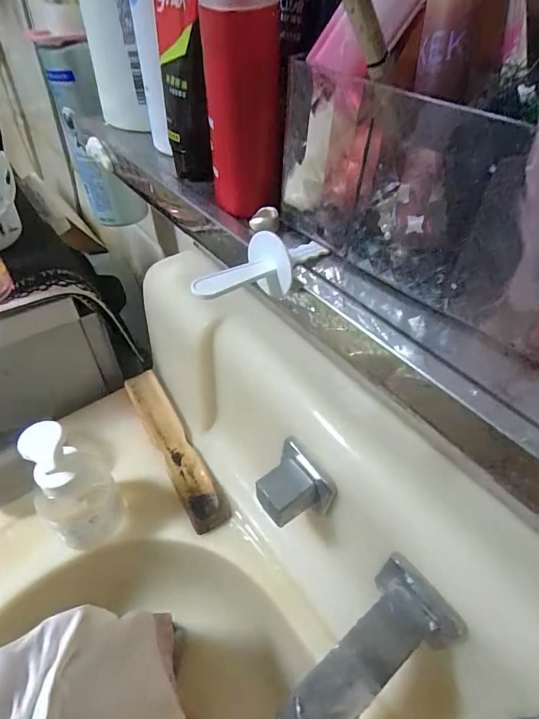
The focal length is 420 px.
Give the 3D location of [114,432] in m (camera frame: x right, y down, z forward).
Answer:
(-0.189, 0.089, 0.512)

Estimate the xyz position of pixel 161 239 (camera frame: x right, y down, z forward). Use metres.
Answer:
(-0.156, -0.173, 0.606)

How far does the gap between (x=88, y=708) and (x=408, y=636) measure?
0.207m

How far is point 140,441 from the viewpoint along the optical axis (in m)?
0.498

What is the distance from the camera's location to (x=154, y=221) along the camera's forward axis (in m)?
0.573

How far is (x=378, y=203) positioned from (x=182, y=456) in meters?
0.379

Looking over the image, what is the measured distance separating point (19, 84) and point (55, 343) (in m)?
0.765

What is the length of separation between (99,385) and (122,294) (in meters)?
0.316

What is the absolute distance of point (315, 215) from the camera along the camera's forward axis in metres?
0.198

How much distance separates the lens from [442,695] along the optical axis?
318mm

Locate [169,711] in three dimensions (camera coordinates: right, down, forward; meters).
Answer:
(-0.077, 0.271, 0.323)

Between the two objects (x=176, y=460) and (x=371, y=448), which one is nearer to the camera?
(x=371, y=448)

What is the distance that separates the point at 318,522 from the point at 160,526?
6.74 inches

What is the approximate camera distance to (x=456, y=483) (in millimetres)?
303

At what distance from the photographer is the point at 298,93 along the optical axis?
0.573 feet

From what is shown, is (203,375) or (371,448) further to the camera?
(203,375)

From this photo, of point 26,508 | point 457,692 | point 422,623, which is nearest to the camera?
point 422,623

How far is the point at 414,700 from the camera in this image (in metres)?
0.325

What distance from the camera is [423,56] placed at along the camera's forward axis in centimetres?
14.7

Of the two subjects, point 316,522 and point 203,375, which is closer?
point 316,522

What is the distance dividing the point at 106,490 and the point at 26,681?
218 millimetres

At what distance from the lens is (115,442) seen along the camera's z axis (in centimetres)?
50.7

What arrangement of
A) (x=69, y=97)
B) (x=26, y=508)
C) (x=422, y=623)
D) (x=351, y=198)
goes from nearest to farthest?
1. (x=351, y=198)
2. (x=422, y=623)
3. (x=69, y=97)
4. (x=26, y=508)
